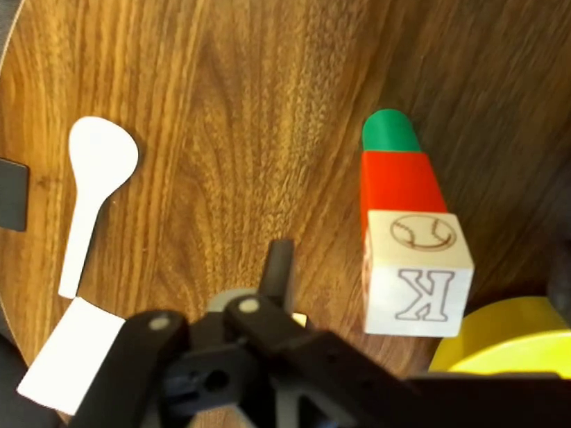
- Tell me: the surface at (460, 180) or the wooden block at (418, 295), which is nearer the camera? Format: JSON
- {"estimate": "wooden block at (418, 295)"}
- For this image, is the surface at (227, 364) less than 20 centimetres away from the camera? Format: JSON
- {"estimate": true}
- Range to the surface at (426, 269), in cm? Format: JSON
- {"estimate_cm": 14.5}
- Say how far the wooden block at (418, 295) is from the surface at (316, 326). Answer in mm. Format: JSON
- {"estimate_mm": 222}
